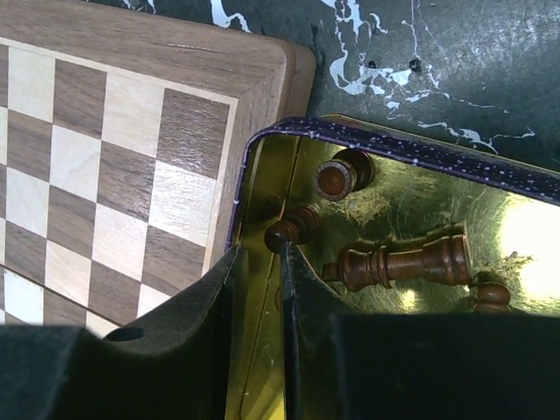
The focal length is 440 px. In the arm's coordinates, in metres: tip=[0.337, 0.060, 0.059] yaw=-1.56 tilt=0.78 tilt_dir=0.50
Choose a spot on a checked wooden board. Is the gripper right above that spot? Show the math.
Checked wooden board: at (52, 150)
Where the gripper would land: (279, 242)
Error right in the image: about -0.120 m
Error up in the image: about 0.030 m
Image right, in the arm's axes = (cos(yaw), sin(yaw)) = (cos(-1.56), sin(-1.56)) = (0.011, -1.000)
Image up, in the arm's axes = (-sin(yaw), cos(yaw)) = (1.000, 0.011)
Move = error right * image right + error up * image up = -0.120 * (0.011, -1.000) + 0.030 * (1.000, 0.011) = (0.029, 0.120) m
Goal = tip + move = (0.337, 0.060) + (0.029, 0.120) = (0.366, 0.180) m
Length of the move = sqrt(0.029^2 + 0.120^2) = 0.123 m
Lined up (within 0.02 m)? 0.123 >= 0.02, so no
